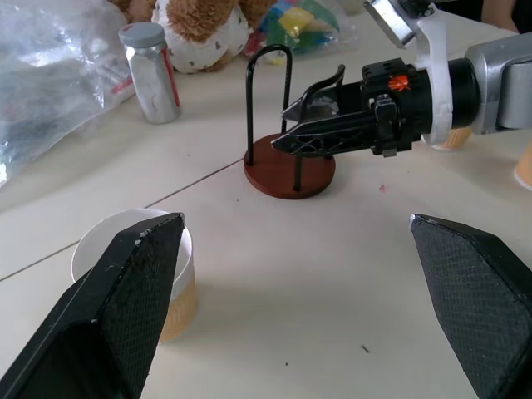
Question: Give me the range from the camera to the small capped bottle at (150, 73). (in cm)
Answer: About 36.6 centimetres

Question: How wide does the hand have to open to take the small capped bottle at (150, 73) in cm?
Answer: About 4.7 centimetres

